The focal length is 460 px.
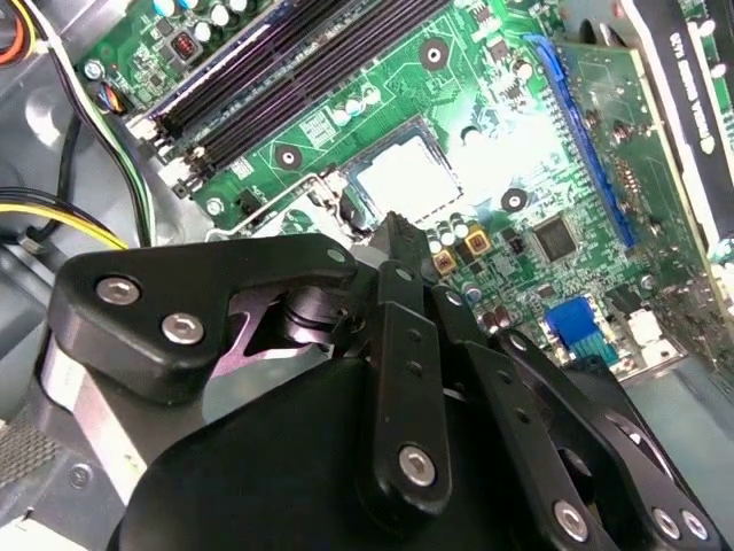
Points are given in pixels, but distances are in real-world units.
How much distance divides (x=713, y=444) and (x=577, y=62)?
0.150 meters

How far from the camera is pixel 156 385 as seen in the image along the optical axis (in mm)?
70

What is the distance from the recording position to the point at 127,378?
70 millimetres

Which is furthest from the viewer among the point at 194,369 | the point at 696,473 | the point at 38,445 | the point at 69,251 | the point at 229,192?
the point at 69,251

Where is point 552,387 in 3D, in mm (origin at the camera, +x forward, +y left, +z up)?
(111, -46, -28)

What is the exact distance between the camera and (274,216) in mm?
216

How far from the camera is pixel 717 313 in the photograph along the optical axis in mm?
162

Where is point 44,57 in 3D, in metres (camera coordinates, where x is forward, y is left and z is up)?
(0.190, 0.136, 0.091)

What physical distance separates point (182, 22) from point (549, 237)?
0.604ft

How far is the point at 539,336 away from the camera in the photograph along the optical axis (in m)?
0.250

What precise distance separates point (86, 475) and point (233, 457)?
8.2 centimetres

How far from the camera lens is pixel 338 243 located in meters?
0.120

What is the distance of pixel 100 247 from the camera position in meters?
0.238

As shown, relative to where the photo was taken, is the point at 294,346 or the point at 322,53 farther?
the point at 322,53

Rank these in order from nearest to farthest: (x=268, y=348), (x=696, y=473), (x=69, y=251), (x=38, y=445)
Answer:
(x=268, y=348)
(x=38, y=445)
(x=696, y=473)
(x=69, y=251)

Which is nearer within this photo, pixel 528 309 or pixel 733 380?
pixel 733 380

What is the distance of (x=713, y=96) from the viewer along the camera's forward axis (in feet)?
0.406

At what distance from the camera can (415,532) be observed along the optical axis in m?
0.062

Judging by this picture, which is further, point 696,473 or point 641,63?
point 696,473

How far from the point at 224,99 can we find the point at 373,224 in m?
0.084

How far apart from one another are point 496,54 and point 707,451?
17.3 cm

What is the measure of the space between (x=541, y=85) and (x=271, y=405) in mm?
176

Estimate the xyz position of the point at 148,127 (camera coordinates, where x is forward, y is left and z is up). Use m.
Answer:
(0.179, 0.086, 0.057)
